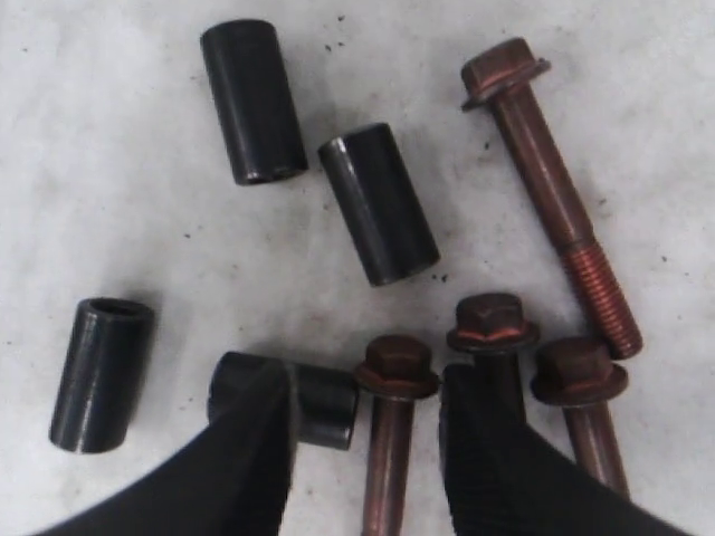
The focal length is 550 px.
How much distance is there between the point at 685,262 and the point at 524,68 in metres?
0.059

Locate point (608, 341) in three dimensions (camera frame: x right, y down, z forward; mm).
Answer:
(56, 22, 125)

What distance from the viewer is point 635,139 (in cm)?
12.7

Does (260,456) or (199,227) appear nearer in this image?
(260,456)

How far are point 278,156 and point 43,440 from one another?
100mm

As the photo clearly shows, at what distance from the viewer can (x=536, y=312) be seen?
0.132 meters

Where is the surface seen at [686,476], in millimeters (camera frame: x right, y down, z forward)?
(77, 54, 130)

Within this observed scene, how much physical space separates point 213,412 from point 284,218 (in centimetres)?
4.8

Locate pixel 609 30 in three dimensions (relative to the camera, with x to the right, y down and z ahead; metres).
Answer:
(0.057, -0.048, 0.126)

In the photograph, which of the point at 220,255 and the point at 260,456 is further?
the point at 220,255

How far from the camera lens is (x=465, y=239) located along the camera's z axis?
13.3cm

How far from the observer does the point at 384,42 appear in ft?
0.432

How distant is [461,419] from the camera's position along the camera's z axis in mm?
99

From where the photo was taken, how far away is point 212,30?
12.2 centimetres

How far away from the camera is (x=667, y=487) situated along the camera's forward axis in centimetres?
13.1

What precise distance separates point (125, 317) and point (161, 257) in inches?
0.70

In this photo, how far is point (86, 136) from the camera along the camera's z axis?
0.462 feet

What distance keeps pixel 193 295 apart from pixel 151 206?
0.025 meters

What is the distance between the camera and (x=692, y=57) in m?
0.125

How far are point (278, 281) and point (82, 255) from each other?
2.04 inches
